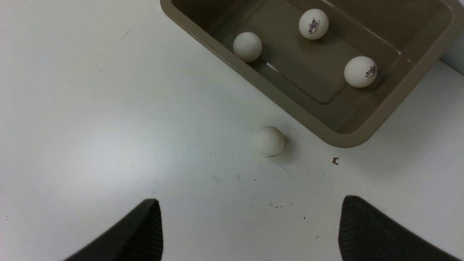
Q: Edge to edge, how wide is the ball, in cm? Answer in JSON.
A: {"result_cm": 4.1}
Q: How far away does the ball sit from the point where this was shot, in cm? Answer in JSON.
A: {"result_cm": 40.8}
